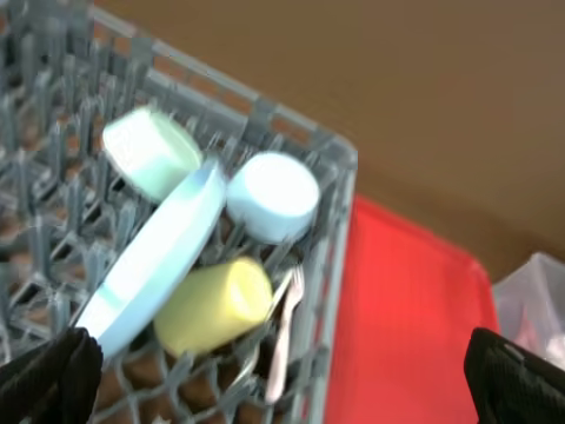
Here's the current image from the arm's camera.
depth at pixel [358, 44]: 63 centimetres.
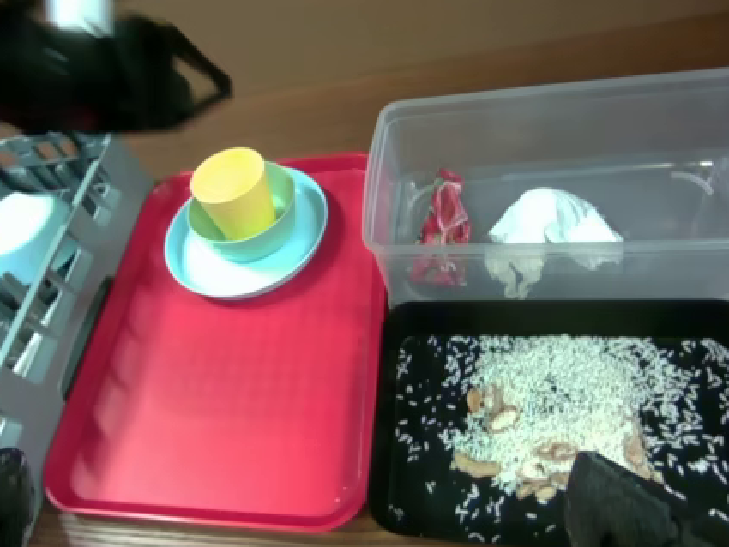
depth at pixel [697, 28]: 69 centimetres.
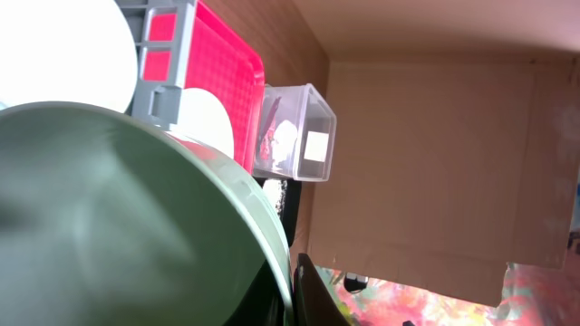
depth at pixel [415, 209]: 101 centimetres.
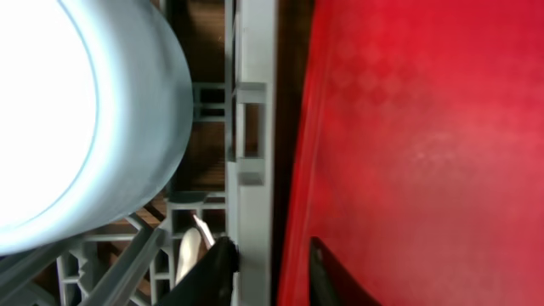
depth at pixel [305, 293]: 19 centimetres.
